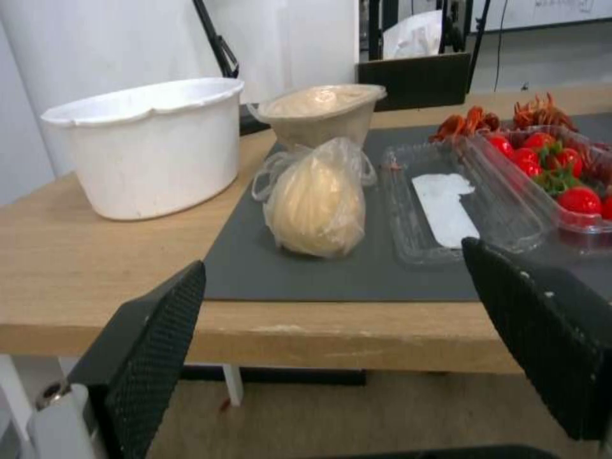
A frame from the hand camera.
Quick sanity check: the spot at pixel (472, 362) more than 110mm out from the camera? yes
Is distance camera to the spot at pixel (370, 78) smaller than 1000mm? yes
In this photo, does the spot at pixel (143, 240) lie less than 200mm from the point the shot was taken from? no
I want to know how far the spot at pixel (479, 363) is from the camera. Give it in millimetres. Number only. 185
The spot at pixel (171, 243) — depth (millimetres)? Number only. 309
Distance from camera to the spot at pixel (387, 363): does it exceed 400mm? no
